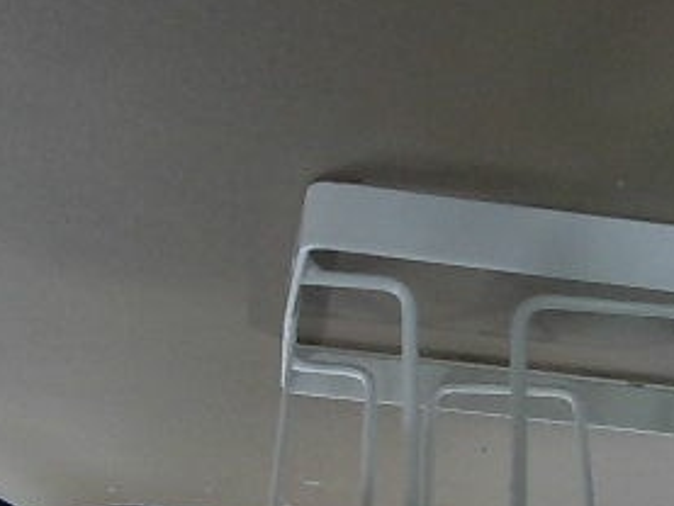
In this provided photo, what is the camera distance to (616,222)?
0.234 meters

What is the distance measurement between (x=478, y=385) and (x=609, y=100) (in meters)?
0.153

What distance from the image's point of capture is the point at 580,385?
345 mm

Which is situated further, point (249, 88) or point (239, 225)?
point (239, 225)

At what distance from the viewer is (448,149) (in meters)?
0.216

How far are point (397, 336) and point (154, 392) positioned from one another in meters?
0.137

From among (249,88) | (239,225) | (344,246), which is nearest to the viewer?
(249,88)

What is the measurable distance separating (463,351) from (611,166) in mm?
131

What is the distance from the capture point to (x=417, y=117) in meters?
0.205

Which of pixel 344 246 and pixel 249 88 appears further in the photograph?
pixel 344 246

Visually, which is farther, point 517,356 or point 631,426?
point 631,426

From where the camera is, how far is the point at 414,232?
0.230m

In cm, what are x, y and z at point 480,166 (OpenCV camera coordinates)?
(2.8, -1.7, 22.1)

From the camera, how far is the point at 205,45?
7.42 inches

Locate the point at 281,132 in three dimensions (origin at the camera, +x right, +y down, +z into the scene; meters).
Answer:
(-0.011, -0.023, 0.216)

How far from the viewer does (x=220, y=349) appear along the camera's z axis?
1.195ft

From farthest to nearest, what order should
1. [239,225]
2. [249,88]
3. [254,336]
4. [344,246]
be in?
[254,336] → [239,225] → [344,246] → [249,88]

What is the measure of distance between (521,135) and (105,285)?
5.93 inches

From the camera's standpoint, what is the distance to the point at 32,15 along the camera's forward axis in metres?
0.186

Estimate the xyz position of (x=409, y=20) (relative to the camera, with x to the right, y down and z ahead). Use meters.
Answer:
(0.011, -0.036, 0.175)

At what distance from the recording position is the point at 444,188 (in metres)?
0.232

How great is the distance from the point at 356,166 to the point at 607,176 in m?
0.049

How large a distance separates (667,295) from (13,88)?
6.05 inches
